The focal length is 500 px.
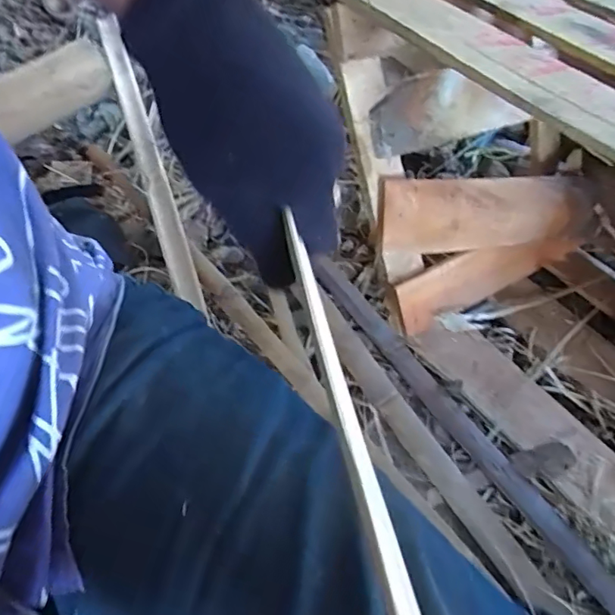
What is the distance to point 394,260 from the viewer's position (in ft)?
1.800

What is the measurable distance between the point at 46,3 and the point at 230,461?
1.156 meters

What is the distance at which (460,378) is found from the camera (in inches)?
22.46

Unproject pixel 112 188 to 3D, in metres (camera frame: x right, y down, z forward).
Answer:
(-0.275, -0.167, 0.702)

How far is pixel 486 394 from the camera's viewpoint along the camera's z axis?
56.6cm

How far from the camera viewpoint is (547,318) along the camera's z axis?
2.000ft

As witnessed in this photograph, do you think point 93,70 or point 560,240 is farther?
point 93,70

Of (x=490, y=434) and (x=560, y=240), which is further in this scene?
(x=560, y=240)

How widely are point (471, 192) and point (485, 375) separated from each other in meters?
0.209

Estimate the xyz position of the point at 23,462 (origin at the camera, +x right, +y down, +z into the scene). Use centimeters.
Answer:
(-13.2, 7.2, 23.2)

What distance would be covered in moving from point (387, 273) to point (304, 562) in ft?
1.282

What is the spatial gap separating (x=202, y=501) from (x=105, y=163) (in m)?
0.633

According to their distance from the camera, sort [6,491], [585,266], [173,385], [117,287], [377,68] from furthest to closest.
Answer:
[585,266]
[377,68]
[117,287]
[173,385]
[6,491]

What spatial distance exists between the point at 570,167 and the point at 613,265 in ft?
0.491

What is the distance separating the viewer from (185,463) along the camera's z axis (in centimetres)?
24.6

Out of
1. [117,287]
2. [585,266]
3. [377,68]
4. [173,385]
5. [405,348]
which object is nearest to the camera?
[173,385]

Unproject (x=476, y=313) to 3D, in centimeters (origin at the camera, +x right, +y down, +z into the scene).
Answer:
(20.3, 0.7, 59.7)

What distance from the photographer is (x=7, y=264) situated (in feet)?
0.777

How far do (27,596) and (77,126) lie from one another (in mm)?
787

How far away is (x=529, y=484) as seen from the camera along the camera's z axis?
0.514 m

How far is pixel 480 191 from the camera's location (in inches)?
22.00

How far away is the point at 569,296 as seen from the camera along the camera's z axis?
2.093 ft

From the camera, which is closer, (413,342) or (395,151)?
(395,151)
